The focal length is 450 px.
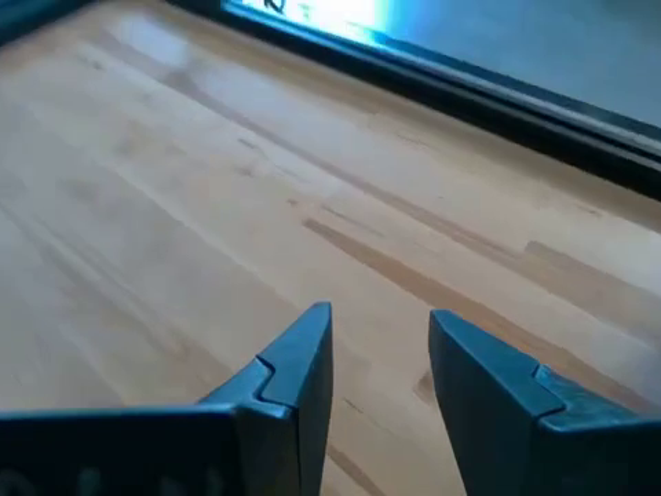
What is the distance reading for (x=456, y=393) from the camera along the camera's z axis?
0.282 feet

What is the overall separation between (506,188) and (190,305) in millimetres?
201

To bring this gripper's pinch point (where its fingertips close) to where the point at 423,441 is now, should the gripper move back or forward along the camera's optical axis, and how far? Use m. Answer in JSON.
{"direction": "forward", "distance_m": 0.085}

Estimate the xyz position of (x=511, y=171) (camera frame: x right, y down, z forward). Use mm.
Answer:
(117, -49, 283)

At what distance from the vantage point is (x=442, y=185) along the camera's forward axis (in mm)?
282

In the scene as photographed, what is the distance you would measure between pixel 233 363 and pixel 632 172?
10.08 inches

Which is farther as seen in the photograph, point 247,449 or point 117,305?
point 117,305

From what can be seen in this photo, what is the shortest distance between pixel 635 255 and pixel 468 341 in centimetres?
20.8

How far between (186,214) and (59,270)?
0.081 metres

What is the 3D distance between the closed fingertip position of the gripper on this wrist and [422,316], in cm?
12.6

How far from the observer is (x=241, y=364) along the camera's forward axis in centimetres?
22.5

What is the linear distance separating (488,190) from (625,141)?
0.090 metres

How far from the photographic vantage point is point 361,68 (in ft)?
1.173

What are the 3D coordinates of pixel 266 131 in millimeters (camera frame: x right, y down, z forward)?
(-47, -86, 334)

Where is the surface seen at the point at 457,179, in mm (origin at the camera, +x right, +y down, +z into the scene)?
(82, -44, 284)

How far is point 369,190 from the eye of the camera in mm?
287

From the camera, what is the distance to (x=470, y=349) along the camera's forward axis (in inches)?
3.17

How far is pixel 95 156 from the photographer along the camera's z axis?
33.7cm

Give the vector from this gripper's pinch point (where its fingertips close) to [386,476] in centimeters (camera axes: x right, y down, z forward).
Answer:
(0.8, 7.8, 7.9)

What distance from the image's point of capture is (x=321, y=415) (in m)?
0.083

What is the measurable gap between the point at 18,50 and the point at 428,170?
43.2 centimetres

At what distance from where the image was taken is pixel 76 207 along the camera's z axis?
0.307 m

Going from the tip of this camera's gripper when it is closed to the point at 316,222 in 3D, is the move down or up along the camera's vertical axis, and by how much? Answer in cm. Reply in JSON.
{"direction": "up", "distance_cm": 3.4}

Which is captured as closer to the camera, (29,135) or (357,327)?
(357,327)

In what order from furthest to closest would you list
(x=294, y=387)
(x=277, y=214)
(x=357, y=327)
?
1. (x=277, y=214)
2. (x=357, y=327)
3. (x=294, y=387)

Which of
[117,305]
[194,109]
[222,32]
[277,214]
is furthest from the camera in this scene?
[222,32]

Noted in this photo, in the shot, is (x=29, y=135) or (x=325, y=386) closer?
(x=325, y=386)
